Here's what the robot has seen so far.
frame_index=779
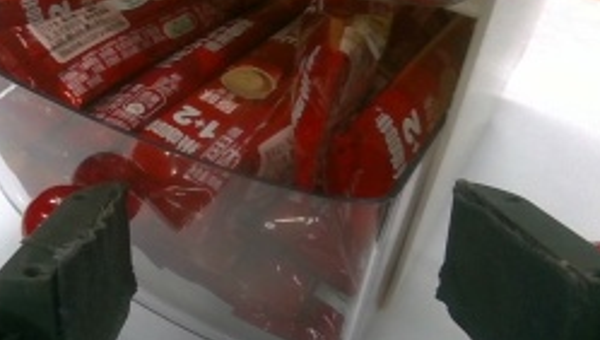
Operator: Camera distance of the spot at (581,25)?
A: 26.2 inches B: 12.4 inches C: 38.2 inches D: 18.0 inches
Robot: B
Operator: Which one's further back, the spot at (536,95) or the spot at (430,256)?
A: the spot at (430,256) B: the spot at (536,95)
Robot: B
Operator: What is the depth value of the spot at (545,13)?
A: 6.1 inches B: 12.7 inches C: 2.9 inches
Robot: B
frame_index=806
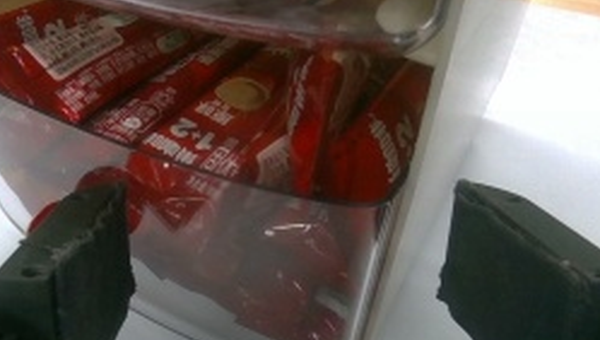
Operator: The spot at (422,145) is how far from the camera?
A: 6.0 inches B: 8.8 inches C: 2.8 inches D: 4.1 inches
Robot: C
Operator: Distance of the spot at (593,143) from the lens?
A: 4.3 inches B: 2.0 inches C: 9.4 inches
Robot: C
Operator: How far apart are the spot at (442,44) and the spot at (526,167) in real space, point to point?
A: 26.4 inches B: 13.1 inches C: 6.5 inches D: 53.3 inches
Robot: C
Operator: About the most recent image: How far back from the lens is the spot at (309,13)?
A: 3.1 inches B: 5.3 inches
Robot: A
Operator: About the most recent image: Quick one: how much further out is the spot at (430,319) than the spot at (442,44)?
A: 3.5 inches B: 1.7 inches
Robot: A
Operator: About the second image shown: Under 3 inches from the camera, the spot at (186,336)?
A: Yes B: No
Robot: B
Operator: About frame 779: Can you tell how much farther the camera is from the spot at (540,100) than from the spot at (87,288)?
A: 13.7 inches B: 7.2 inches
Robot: B
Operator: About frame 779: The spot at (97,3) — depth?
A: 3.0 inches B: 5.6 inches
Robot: B
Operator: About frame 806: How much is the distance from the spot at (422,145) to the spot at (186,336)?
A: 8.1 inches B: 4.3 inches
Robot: B
